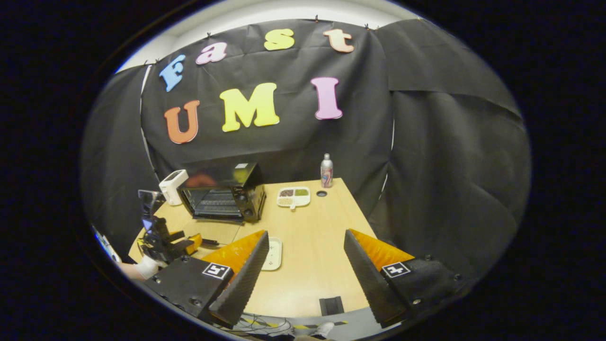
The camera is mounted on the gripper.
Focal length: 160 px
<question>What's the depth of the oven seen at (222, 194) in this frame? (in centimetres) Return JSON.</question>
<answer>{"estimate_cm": 68.3}</answer>
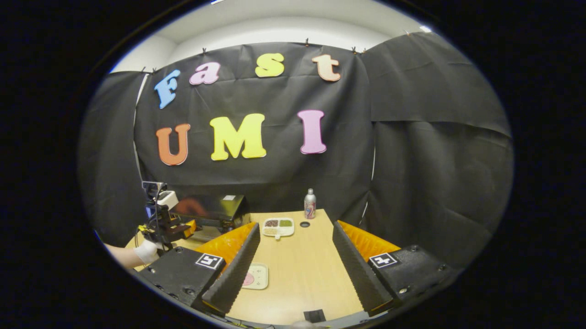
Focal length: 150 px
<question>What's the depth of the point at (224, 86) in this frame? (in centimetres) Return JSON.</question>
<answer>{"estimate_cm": 73.7}</answer>
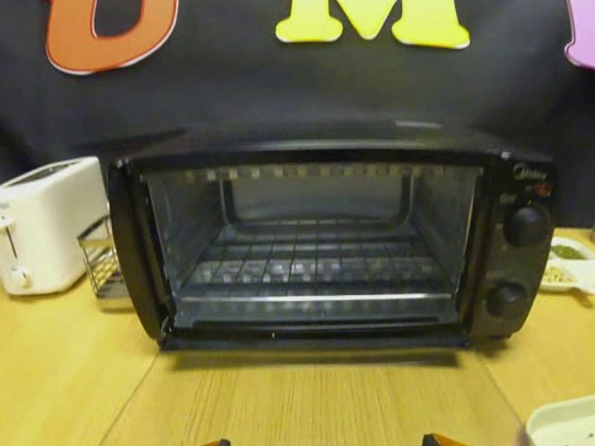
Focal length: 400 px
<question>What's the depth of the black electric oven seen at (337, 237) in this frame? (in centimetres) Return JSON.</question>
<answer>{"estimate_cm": 45.5}</answer>
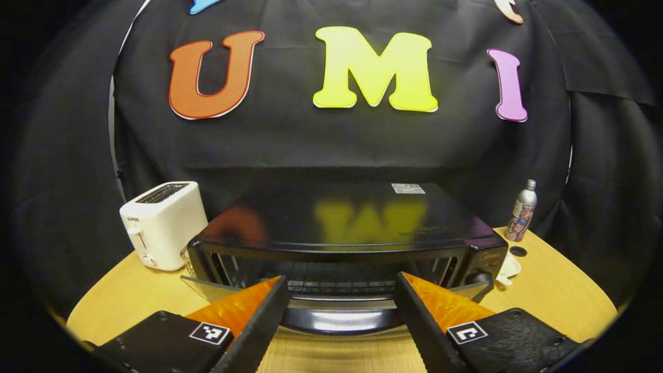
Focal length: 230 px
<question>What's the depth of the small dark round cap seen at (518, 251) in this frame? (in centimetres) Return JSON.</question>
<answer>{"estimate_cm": 37.4}</answer>
